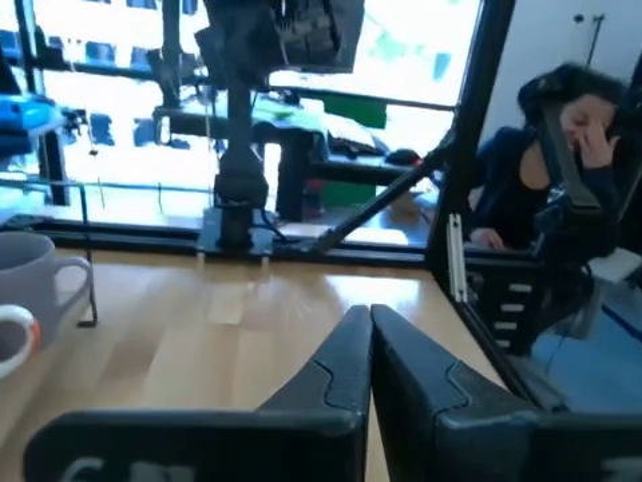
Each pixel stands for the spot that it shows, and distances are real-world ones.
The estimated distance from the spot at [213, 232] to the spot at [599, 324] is 100 in.
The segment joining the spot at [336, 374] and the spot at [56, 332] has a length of 18 in.
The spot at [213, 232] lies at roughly 31 in from the camera.
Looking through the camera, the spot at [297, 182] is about 48 in away.
